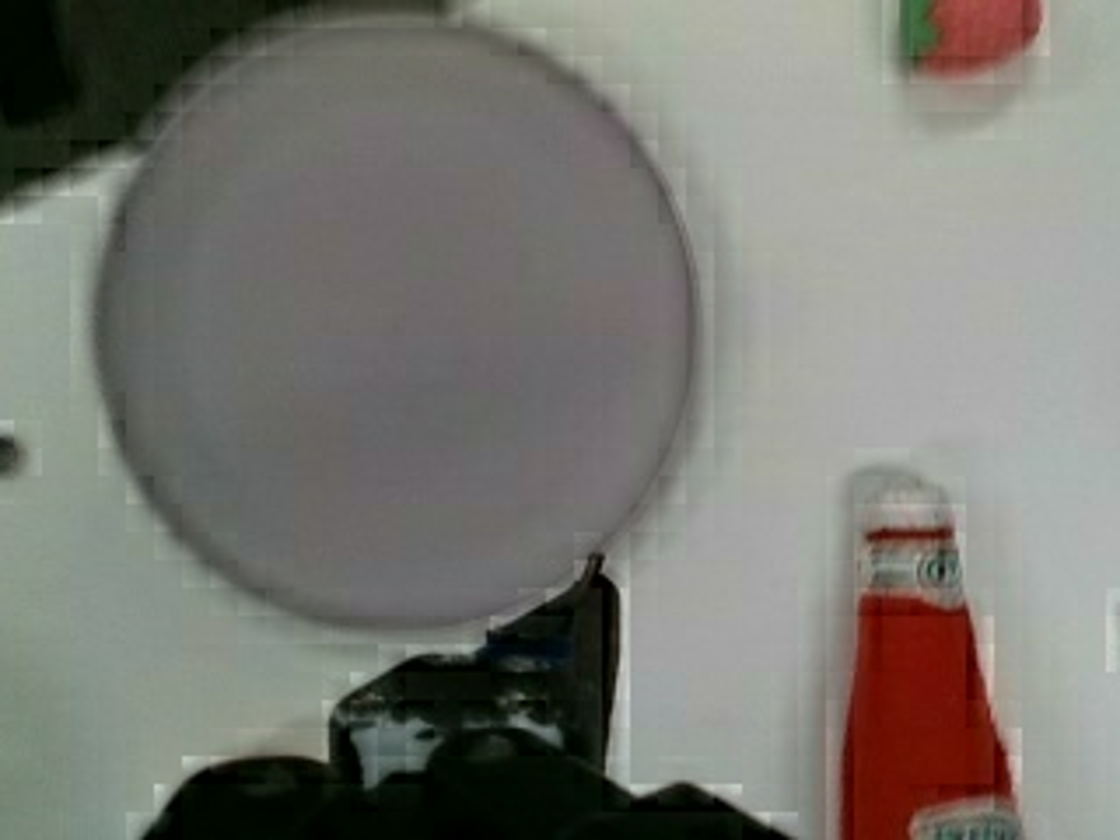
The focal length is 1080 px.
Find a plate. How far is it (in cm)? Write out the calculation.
Position in the image: (390, 330)
Endpoints: (96, 320), (698, 320)
Apparent size = 698 - 96 = 602 px
Real size: about 21.5 cm
Distance from the camera = focal length * real size / apparent size = 1080 * 21.5 / 602 = 38.6 cm
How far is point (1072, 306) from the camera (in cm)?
41.3
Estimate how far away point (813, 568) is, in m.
0.419
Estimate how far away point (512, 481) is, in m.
0.398
